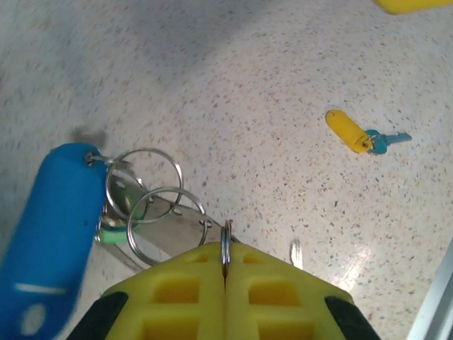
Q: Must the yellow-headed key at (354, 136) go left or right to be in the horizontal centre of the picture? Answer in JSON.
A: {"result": "left"}
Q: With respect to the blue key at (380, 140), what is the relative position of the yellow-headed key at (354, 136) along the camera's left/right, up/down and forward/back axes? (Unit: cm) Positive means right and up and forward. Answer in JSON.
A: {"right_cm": -3, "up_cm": 0, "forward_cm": 0}
